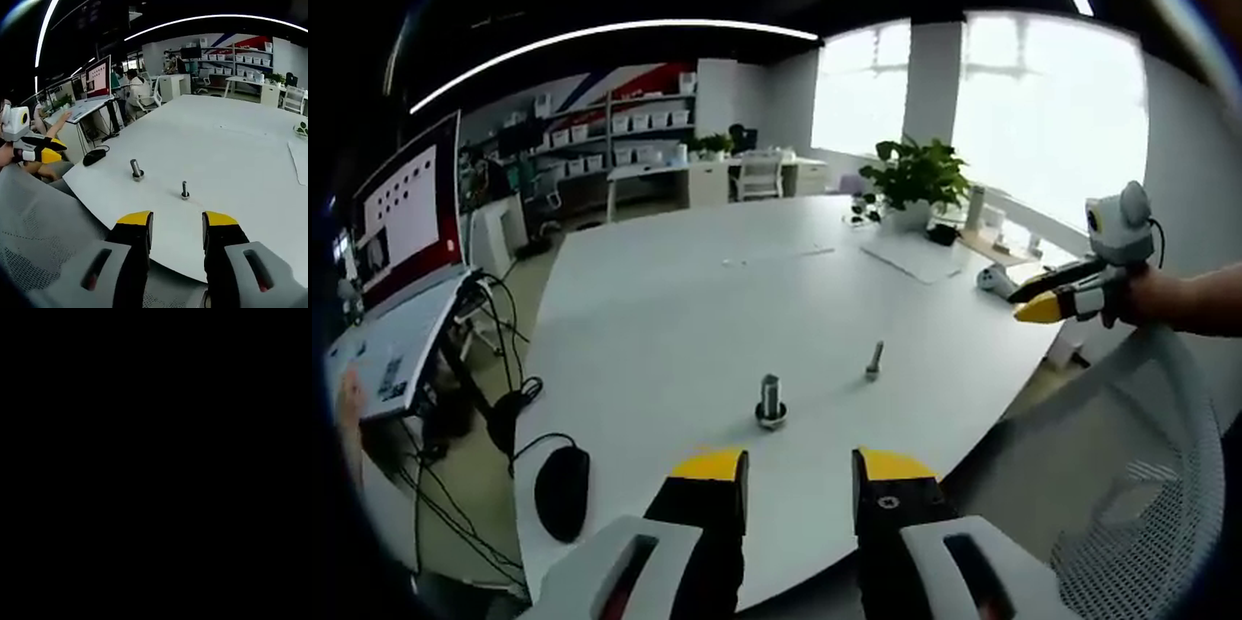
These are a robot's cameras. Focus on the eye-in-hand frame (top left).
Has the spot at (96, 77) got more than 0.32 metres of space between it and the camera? Yep
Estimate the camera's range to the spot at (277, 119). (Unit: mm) 550
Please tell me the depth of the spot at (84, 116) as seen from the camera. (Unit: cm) 58.0
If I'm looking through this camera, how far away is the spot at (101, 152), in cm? 54.3
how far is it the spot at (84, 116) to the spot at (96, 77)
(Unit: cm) 32.7
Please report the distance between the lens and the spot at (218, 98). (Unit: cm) 95.3
